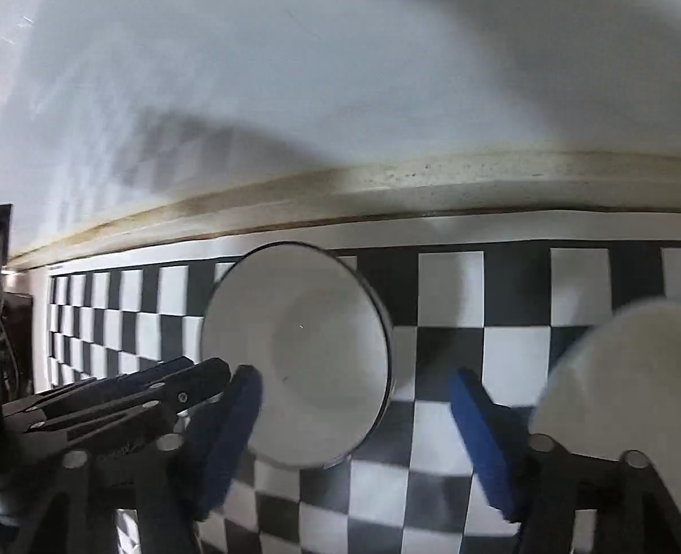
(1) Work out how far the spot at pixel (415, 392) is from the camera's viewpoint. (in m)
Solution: 0.191 m
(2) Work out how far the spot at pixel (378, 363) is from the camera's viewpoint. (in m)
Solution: 0.201 m
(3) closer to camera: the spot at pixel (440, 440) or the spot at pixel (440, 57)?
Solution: The spot at pixel (440, 57)
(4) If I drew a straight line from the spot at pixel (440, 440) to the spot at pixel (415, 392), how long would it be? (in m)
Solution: 0.033 m
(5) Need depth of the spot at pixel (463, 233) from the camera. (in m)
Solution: 0.189 m
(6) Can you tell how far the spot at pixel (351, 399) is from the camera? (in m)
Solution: 0.204 m
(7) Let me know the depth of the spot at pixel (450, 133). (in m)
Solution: 0.116 m
